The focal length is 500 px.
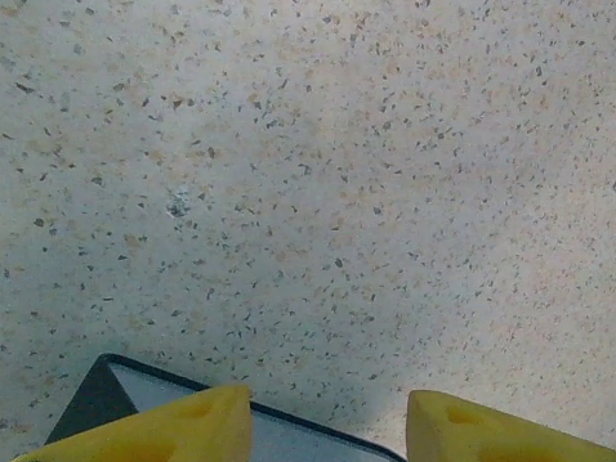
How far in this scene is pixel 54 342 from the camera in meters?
0.161

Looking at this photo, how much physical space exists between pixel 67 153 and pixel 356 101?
0.096 m

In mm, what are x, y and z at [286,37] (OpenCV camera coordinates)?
(-7, -61, 158)

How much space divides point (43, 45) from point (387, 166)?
0.404 feet

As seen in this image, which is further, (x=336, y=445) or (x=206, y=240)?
(x=336, y=445)

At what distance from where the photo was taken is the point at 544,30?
211 millimetres

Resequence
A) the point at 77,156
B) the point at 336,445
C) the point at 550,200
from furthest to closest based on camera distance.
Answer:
the point at 550,200 > the point at 336,445 > the point at 77,156

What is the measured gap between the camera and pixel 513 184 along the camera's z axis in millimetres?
241

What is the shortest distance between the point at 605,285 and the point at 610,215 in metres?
0.058

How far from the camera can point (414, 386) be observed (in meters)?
0.268

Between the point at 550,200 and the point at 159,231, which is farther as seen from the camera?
the point at 550,200

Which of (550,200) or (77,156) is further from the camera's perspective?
(550,200)

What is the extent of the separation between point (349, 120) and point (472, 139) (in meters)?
0.066

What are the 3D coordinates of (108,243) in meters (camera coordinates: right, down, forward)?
(-0.062, 0.004, 0.157)

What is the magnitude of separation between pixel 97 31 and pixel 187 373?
12.3 centimetres

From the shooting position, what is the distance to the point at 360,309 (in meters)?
0.223

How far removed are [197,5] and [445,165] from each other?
0.395ft

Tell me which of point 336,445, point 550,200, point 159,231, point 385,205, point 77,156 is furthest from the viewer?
point 550,200

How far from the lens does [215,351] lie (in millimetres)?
194

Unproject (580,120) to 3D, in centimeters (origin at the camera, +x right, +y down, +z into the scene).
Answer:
(13.7, -5.6, 24.7)

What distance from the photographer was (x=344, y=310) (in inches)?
8.63

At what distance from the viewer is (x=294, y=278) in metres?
0.198

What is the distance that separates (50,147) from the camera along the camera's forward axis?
0.138 m
